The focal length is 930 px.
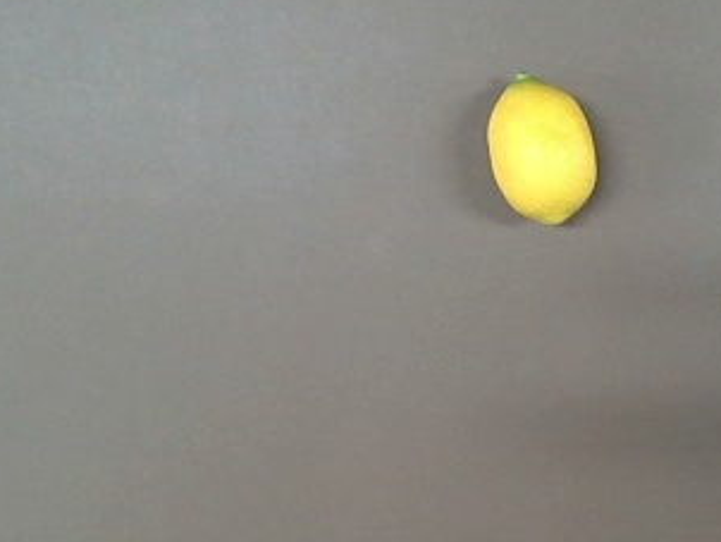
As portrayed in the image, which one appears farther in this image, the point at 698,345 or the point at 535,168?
the point at 698,345

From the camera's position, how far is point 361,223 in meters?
0.617

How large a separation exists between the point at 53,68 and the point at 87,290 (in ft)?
0.478

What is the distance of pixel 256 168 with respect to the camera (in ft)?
2.037

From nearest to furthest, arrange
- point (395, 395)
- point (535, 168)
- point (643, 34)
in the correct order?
point (535, 168) → point (643, 34) → point (395, 395)

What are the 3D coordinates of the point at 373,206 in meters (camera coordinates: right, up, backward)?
(0.010, 0.042, -0.615)

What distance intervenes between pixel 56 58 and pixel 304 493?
0.331 m

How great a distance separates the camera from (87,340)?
0.647 meters

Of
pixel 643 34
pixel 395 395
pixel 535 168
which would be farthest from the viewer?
pixel 395 395

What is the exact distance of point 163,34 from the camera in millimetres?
619

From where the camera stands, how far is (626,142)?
591 mm

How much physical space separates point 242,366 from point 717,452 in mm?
329

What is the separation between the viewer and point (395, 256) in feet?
2.022

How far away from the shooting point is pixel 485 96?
599mm

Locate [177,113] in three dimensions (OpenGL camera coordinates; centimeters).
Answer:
(-11.7, 10.2, -62.3)

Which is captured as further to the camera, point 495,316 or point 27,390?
point 27,390

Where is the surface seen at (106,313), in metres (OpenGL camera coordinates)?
(-0.170, -0.030, -0.643)

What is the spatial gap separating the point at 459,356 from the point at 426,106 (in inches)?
6.54

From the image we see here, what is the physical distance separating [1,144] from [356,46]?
0.243 m

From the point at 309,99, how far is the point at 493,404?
0.772 feet

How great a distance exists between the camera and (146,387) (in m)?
0.645

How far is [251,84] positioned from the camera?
61.6 cm
